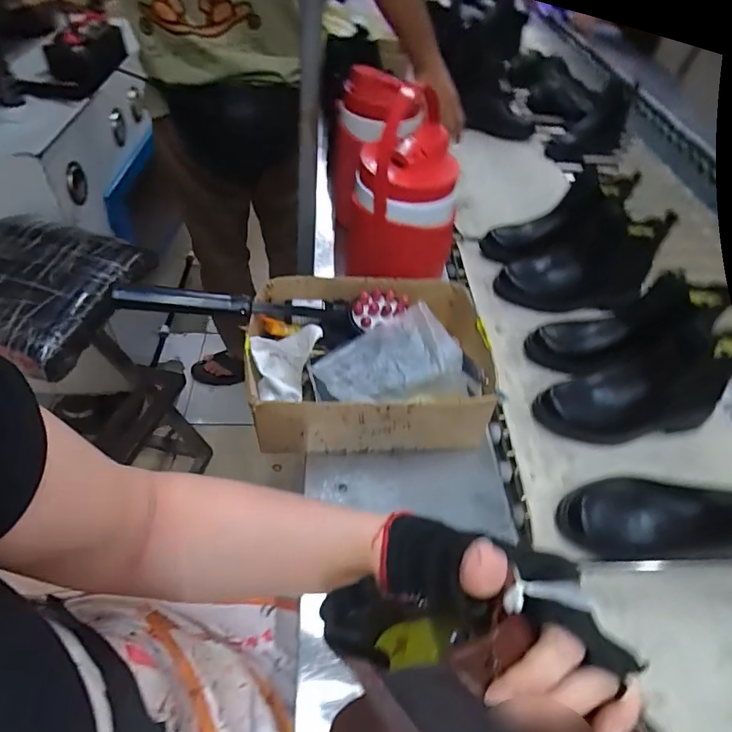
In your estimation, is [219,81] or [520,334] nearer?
[520,334]

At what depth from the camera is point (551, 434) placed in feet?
2.111

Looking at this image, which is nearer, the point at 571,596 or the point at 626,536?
the point at 571,596

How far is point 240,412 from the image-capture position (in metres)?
1.472

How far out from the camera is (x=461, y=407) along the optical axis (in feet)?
1.662

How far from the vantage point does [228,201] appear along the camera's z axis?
1091 millimetres

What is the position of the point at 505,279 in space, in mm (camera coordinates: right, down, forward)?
(237, -147, 814)

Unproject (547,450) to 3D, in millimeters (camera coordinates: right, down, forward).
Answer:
(237, 111, 624)

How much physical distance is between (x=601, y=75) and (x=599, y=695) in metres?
2.326

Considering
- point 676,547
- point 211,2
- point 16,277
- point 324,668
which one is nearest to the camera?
point 676,547

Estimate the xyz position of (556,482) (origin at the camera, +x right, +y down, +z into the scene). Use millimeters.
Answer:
(238, 145, 598)

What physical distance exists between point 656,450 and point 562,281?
30.6cm

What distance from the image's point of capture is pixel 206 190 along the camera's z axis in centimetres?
106.3

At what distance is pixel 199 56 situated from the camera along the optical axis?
822mm

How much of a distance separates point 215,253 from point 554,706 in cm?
127.4

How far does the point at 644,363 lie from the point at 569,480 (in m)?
0.188

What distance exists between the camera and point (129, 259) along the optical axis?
32.51 inches

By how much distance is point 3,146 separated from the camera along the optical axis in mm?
888

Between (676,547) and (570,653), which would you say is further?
(676,547)

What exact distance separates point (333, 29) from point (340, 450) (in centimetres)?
105.6

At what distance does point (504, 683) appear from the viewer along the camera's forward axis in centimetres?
21.1

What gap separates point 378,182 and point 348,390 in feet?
0.811

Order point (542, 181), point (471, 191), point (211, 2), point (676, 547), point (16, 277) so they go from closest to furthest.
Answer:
point (676, 547)
point (16, 277)
point (211, 2)
point (471, 191)
point (542, 181)
